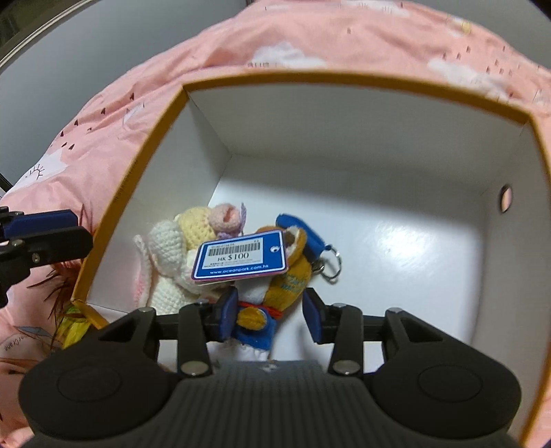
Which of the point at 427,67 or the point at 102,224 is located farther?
the point at 427,67

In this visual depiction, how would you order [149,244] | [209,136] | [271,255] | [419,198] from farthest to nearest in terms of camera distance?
[209,136]
[419,198]
[149,244]
[271,255]

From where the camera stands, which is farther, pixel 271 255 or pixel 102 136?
pixel 102 136

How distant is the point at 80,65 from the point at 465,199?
152.9cm

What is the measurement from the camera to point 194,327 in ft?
0.26

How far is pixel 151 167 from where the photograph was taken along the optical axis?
0.20 metres

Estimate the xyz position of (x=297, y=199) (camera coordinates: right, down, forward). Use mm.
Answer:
(25, -32, 253)

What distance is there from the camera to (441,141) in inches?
6.56

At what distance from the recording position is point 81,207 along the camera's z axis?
21.4cm

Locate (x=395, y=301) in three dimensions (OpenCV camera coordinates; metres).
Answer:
(0.101, 0.057, 0.188)

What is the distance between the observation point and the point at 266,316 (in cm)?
16.3

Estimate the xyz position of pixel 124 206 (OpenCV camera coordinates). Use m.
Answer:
(-0.119, -0.021, 0.185)

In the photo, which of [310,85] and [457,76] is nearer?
[310,85]

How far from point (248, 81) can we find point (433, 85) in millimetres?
143

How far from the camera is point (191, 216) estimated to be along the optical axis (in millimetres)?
205

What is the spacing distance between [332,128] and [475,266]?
7.06 inches

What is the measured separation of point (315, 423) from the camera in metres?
0.04

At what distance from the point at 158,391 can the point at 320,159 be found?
249 millimetres

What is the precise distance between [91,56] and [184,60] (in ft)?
3.31

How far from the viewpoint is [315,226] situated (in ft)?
0.77

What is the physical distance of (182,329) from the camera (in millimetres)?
78

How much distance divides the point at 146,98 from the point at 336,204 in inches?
16.29

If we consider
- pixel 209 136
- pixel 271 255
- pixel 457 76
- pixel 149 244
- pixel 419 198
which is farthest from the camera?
pixel 457 76
